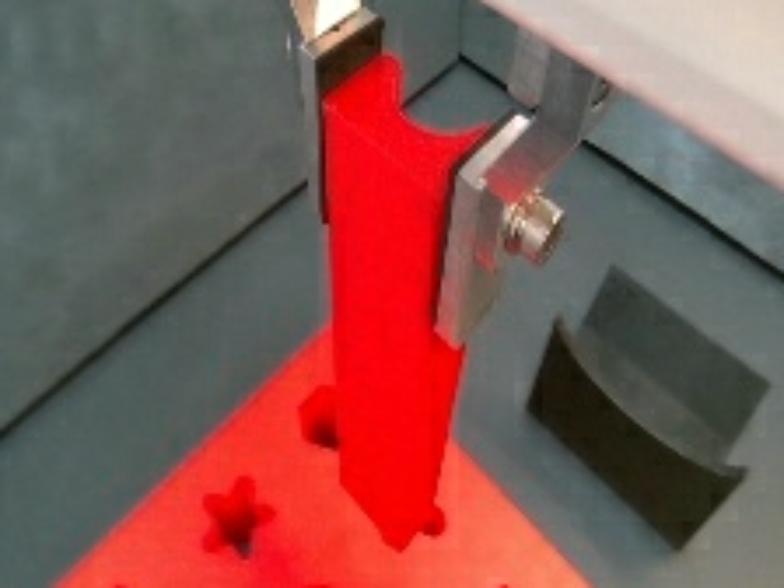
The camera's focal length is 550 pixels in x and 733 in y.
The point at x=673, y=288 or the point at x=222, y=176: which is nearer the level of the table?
The point at x=673, y=288
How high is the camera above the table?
33.0 cm
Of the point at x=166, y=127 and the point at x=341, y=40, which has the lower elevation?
The point at x=166, y=127
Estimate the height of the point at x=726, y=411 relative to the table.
1.7 cm
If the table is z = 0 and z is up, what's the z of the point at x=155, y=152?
6.2 cm
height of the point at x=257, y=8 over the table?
9.6 cm
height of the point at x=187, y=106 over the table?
7.2 cm
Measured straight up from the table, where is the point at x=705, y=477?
5.7 cm
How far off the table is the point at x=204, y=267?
0.0 cm
